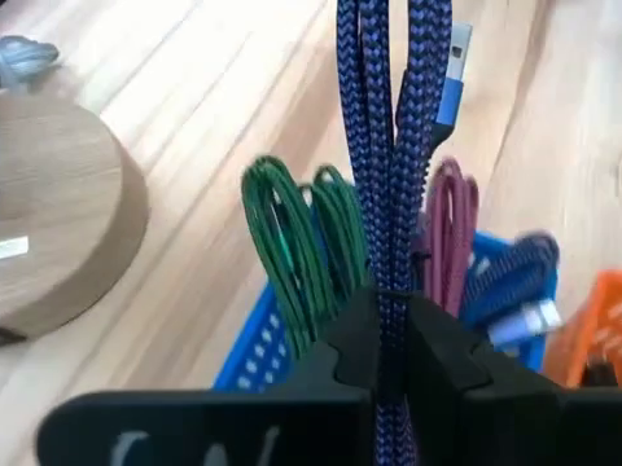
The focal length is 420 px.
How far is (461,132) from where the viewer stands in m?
0.28

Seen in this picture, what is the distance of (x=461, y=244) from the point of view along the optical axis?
0.544ft

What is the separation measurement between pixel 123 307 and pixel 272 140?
13.5 centimetres

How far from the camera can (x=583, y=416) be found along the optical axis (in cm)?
3.3

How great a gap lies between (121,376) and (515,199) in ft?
0.81

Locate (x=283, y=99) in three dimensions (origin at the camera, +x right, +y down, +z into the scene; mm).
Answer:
(-19, -94, 298)

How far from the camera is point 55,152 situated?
0.24 metres

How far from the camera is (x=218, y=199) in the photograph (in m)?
0.26

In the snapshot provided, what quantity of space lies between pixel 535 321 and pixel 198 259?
0.18m

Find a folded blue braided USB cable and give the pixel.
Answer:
(386, 143)

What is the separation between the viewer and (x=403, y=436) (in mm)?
98

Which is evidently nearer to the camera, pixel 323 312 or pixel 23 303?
pixel 323 312

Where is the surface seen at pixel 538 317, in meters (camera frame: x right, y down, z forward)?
(0.092, 0.035, 0.162)

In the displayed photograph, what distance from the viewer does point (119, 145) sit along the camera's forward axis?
24.6cm

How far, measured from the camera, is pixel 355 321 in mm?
82

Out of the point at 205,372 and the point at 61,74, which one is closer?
the point at 205,372

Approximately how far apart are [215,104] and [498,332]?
23.4 centimetres

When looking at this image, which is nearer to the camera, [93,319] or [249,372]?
[249,372]
